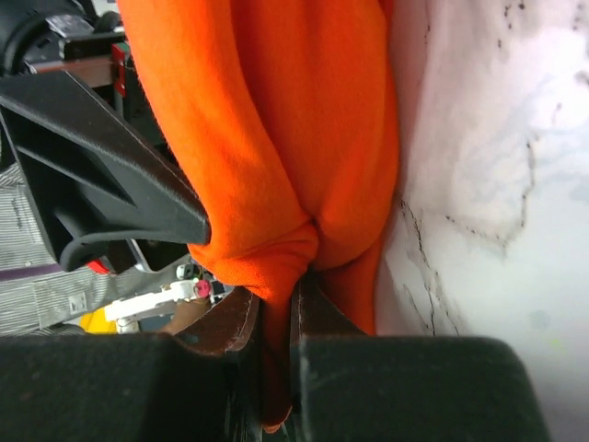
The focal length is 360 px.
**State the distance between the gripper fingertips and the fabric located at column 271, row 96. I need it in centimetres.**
7.4

